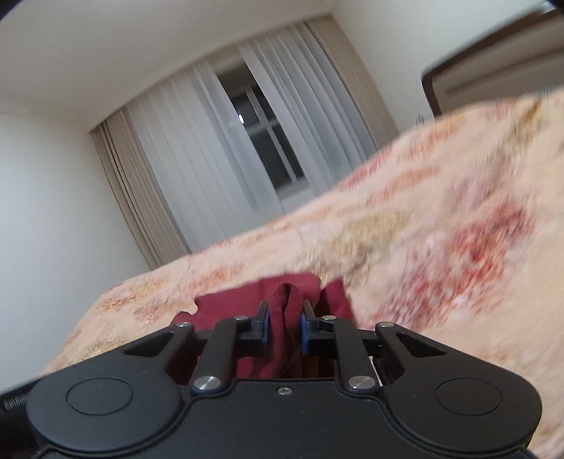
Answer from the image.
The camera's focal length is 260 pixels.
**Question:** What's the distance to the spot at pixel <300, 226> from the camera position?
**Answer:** 2.0 feet.

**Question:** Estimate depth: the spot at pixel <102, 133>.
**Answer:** 7.7 feet.

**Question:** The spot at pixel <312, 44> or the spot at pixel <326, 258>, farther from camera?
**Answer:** The spot at pixel <312, 44>.

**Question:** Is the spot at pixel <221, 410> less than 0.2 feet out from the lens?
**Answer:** Yes.

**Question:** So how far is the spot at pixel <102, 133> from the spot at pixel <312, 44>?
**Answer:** 8.7 feet.

